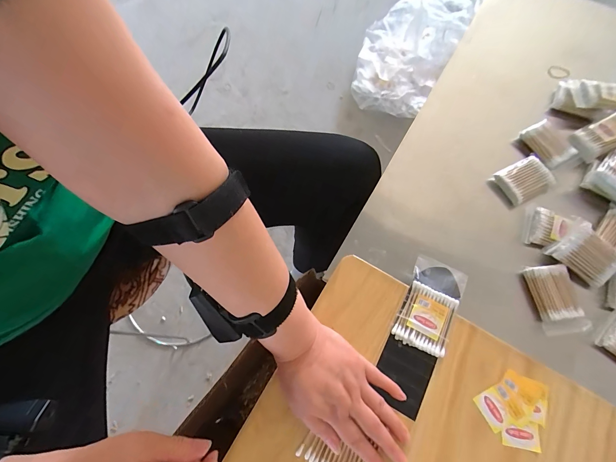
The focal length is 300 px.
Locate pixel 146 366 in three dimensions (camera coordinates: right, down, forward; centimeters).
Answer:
(-44.4, 37.1, 82.7)

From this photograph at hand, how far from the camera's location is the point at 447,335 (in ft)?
1.20

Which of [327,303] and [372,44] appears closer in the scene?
[327,303]

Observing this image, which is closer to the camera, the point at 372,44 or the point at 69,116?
the point at 69,116

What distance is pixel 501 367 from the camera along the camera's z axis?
14.02 inches

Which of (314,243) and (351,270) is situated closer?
(351,270)

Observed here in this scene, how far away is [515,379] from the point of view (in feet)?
1.16

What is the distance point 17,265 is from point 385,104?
1087mm

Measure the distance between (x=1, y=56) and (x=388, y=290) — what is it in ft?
1.23

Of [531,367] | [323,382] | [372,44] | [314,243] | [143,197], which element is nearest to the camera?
[143,197]

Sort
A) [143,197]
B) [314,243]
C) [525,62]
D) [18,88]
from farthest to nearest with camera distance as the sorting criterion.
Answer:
[525,62] > [314,243] > [143,197] > [18,88]

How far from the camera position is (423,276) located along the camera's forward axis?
1.297ft

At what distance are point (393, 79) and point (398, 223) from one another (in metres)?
0.88

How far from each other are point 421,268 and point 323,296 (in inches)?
5.27

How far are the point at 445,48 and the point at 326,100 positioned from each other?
1.431 feet

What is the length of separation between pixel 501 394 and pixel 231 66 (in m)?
1.28

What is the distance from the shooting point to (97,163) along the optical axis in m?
0.16

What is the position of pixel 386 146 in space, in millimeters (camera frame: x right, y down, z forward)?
(270, -294, 1058)

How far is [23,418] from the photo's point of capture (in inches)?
11.16

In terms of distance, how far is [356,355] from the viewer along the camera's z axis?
346 mm

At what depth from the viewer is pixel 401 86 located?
1.13 m

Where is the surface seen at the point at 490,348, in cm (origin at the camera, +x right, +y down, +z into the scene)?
(21.7, 14.0, 36.3)

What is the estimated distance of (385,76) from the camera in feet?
3.88
